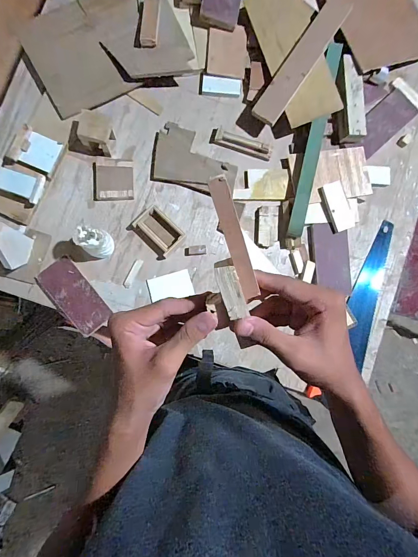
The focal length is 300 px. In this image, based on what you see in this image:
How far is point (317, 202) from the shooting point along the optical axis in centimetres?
78.2

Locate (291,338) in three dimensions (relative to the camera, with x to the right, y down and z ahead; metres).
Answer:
(0.071, 0.052, 0.255)

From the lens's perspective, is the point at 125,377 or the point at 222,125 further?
the point at 222,125

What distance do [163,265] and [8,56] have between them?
3.563 ft

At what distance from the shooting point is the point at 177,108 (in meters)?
0.806

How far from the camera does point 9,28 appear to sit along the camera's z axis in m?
1.100

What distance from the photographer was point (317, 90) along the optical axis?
0.768 m

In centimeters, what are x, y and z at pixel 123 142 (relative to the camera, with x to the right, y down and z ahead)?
(-22.0, -34.8, 77.8)

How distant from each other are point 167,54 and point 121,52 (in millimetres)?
116

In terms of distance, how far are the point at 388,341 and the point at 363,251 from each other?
87.1cm

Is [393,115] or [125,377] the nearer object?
[125,377]

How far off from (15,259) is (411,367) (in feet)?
5.567

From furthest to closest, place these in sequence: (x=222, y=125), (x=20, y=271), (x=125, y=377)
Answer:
(x=222, y=125) > (x=20, y=271) > (x=125, y=377)

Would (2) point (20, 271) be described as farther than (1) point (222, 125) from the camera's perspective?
No

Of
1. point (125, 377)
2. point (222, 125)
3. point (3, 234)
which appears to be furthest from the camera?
point (222, 125)

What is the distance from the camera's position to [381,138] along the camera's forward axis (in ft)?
2.758

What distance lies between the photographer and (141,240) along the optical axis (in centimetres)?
76.0

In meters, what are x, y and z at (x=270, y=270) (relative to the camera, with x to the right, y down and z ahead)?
(0.157, -0.020, 0.771)

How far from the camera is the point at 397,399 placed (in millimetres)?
1433

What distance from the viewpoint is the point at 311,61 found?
765 millimetres

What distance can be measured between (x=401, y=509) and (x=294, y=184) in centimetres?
68.7

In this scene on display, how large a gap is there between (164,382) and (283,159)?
716 mm

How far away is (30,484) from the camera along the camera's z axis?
1.402 meters
